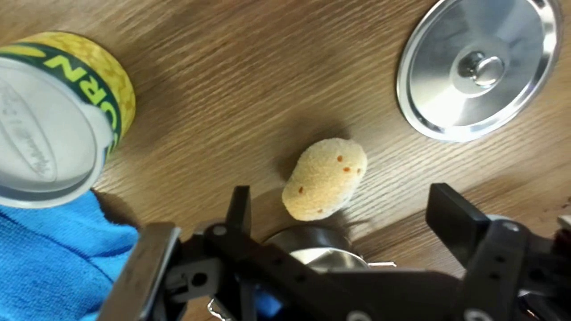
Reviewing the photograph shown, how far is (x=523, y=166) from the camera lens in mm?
240

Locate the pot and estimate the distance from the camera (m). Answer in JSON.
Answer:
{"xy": [310, 238], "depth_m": 0.222}

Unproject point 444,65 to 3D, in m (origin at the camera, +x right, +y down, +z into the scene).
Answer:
(0.092, -0.057, 0.191)

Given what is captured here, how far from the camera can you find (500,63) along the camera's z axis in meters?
0.19

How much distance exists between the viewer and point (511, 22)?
18.4cm

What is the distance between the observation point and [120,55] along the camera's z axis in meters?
0.17

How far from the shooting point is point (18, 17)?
0.16 m

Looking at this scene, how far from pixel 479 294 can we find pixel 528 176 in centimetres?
21.9

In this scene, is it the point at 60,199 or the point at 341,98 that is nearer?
the point at 60,199

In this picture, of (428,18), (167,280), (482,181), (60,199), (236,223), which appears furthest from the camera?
(482,181)

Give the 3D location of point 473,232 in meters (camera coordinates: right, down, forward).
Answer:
(0.072, 0.027, 0.126)

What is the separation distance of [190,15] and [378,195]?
0.550 feet

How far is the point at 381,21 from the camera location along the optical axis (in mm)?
177

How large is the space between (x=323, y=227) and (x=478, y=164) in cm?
11.9

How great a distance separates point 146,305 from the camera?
0.08 metres

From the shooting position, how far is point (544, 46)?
0.634 ft

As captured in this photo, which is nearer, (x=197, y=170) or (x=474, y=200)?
(x=197, y=170)

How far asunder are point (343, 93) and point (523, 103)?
4.63 inches
